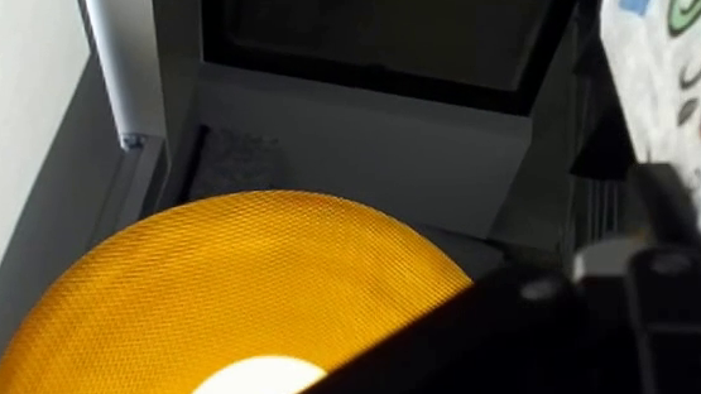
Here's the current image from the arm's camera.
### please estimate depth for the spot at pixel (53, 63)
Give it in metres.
1.26 m

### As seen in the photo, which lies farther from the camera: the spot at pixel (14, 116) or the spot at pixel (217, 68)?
the spot at pixel (217, 68)

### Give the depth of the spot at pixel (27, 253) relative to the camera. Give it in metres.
1.30 m

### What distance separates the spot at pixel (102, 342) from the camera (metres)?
0.92 m

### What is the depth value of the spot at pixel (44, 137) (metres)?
1.28 m

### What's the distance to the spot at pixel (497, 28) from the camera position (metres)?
1.67 m

